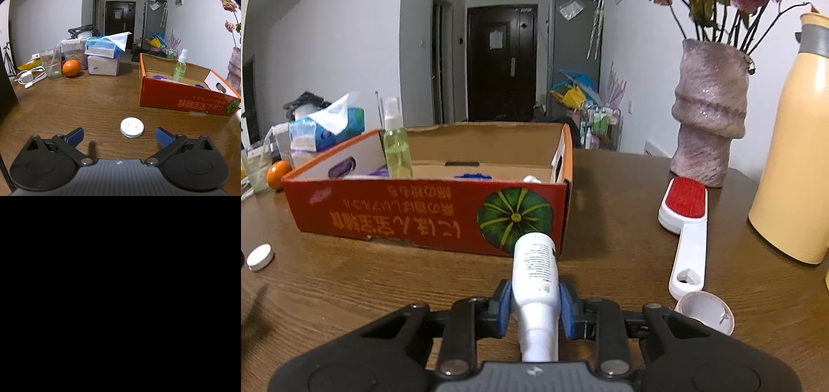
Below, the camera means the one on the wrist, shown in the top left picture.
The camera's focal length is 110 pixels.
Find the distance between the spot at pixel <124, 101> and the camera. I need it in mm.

265 mm

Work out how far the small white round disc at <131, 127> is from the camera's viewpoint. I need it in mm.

189 mm

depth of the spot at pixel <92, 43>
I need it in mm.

319 mm

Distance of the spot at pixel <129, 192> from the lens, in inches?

1.4 in

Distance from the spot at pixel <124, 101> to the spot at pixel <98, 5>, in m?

4.203 m

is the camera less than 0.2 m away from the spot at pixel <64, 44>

no

